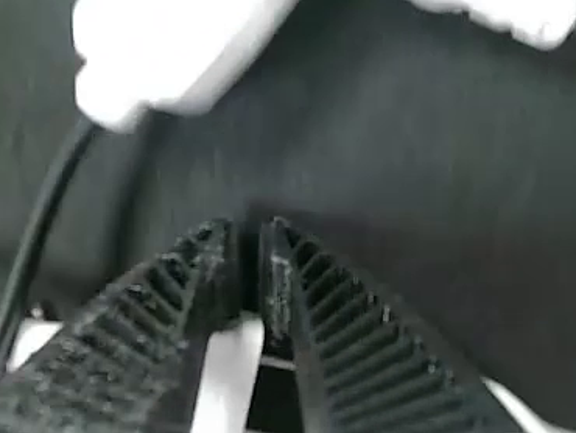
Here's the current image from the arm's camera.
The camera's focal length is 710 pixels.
- is the spot at pixel 47,39 closer than 80 mm to the camera
- No.
- Tell me how far into the scene the spot at pixel 22,204 sits, measured from the camera.
- ~121 mm.
- If you measured straight from the spot at pixel 101,112 to the spot at pixel 22,204 with a ruler, what would you get?
- ~29 mm.
